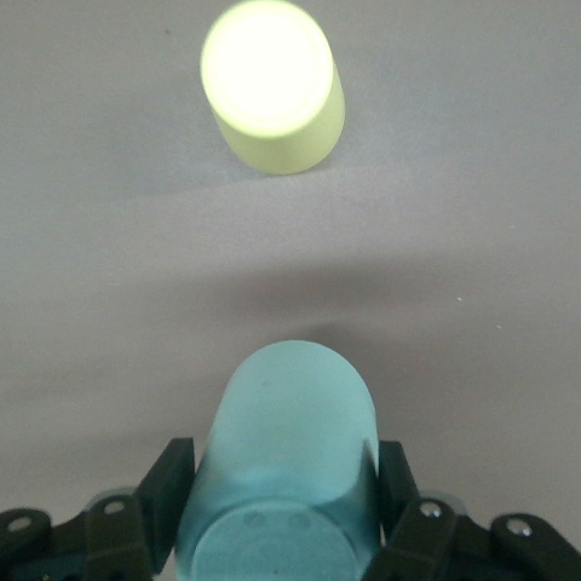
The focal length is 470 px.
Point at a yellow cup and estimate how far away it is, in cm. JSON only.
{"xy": [272, 85], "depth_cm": 19.7}
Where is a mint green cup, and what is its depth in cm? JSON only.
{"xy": [280, 449], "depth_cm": 13.1}
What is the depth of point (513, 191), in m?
0.29
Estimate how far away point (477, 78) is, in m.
0.28
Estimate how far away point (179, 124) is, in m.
0.28
